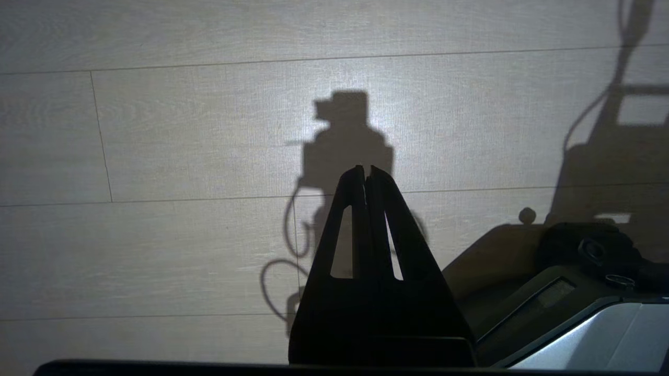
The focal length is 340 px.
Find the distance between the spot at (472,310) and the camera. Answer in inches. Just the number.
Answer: 19.9
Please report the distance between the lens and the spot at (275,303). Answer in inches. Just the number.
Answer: 21.8
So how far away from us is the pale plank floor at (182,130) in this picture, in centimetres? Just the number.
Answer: 50.6
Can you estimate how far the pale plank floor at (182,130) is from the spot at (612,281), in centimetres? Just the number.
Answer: 55.3
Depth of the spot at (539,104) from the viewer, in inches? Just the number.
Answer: 19.2
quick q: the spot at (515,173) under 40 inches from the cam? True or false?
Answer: true
